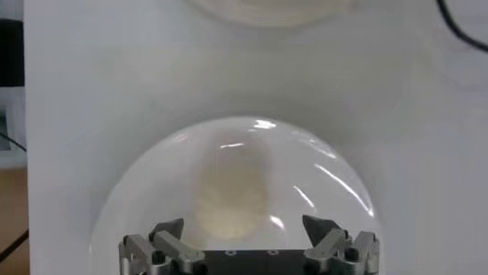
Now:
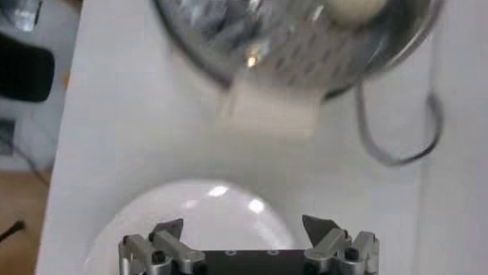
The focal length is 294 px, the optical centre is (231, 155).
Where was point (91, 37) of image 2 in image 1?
out of view
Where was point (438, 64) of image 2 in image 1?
out of view
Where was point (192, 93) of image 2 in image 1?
[195, 6]
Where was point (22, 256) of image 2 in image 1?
hidden
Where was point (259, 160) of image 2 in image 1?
[300, 86]
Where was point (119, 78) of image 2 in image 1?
out of view
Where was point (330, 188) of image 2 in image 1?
[402, 111]
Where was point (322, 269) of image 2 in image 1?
on the gripper
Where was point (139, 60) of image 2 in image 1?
out of view
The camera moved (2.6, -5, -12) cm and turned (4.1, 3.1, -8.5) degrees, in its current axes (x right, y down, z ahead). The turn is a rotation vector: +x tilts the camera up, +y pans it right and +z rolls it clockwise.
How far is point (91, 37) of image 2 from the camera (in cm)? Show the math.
In image 1: out of view, so can't triangulate
Depth ≈ 42.9 cm
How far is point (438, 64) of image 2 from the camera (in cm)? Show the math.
In image 1: out of view, so can't triangulate
Depth ≈ 52.0 cm
